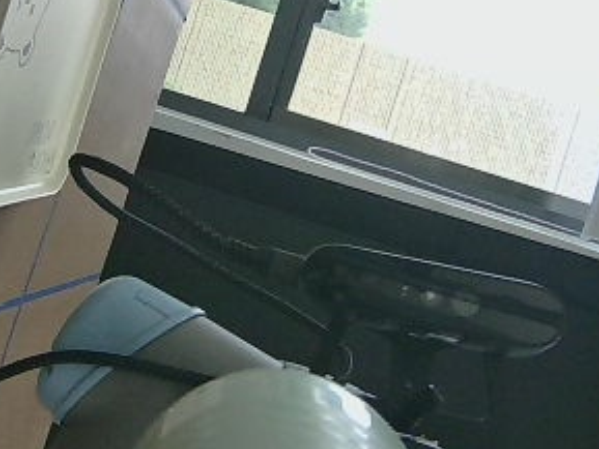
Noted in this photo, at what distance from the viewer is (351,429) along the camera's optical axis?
15.6 cm

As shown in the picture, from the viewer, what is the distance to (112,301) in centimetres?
51.5

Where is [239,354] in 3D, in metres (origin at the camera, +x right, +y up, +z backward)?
(-0.030, -0.065, -0.489)

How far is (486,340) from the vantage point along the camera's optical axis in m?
0.37

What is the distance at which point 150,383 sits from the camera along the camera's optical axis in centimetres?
48.0

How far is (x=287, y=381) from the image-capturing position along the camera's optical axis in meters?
0.17

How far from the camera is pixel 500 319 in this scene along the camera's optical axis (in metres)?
0.37

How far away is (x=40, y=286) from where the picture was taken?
1.05m

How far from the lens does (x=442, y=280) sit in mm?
368

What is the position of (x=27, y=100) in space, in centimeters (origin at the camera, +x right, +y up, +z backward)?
(-22.8, 10.4, -79.1)

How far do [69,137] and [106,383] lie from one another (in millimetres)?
522

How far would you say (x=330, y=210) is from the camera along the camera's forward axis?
2224mm

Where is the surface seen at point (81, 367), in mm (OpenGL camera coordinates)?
(-112, -74, -498)
